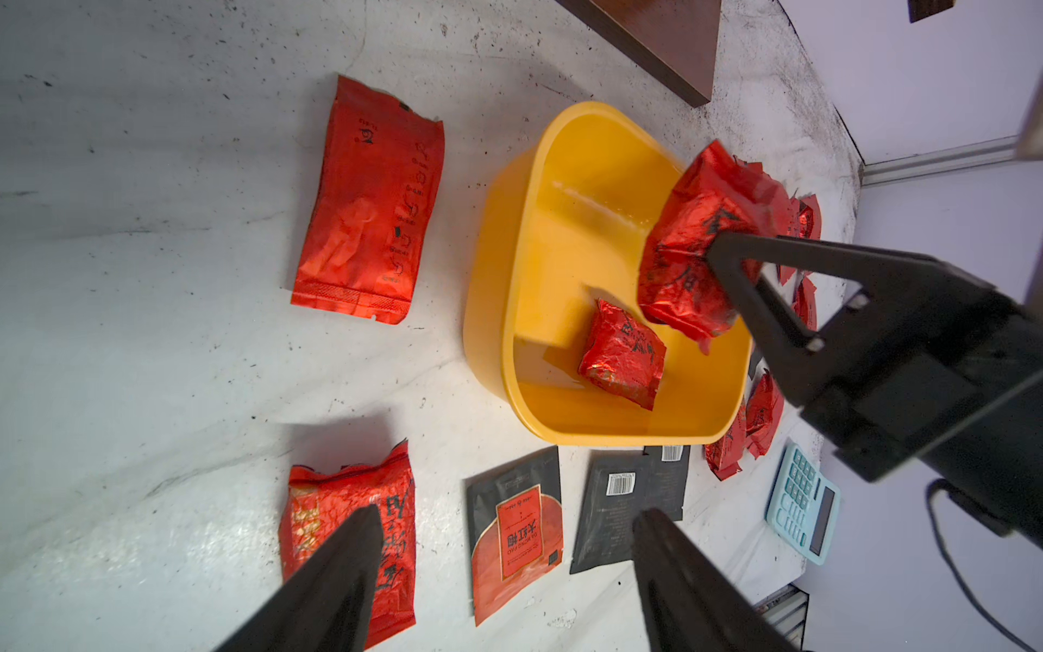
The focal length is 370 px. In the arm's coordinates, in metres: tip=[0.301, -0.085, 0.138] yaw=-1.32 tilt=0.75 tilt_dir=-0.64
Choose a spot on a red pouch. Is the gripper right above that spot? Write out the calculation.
Red pouch: at (385, 148)
Where the gripper would land: (378, 418)
Offset right in the picture: about -0.001 m
Offset up in the picture: about 0.125 m
Picture right, in the arm's axes = (cos(yaw), sin(yaw)) = (cos(-1.32), sin(-1.32)) = (0.248, -0.969)
Picture up, in the arm's axes = (-sin(yaw), cos(yaw)) = (0.969, 0.248)
Move = offset right * picture right + offset up * picture up = -0.001 * (0.248, -0.969) + 0.125 * (0.969, 0.248) = (0.121, 0.032) m
Target = tip + move = (0.301, -0.085) + (0.121, 0.032) = (0.422, -0.053) m
Length of the move = sqrt(0.121^2 + 0.032^2) = 0.125 m
Lined up (within 0.02 m)? 0.125 >= 0.02, so no
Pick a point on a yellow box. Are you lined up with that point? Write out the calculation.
Yellow box: at (573, 205)
Where the gripper would land: (378, 418)
Offset right in the picture: about 0.134 m
Offset up in the picture: about 0.124 m
Picture right, in the arm's axes = (cos(yaw), sin(yaw)) = (cos(-1.32), sin(-1.32)) = (0.248, -0.969)
Picture up, in the arm's axes = (-sin(yaw), cos(yaw)) = (0.969, 0.248)
Move = offset right * picture right + offset up * picture up = 0.134 * (0.248, -0.969) + 0.124 * (0.969, 0.248) = (0.153, -0.099) m
Target = tip + move = (0.301, -0.085) + (0.153, -0.099) = (0.454, -0.184) m
Length of the move = sqrt(0.153^2 + (-0.099)^2) = 0.182 m
Lined up (within 0.02 m)? 0.182 >= 0.02, so no
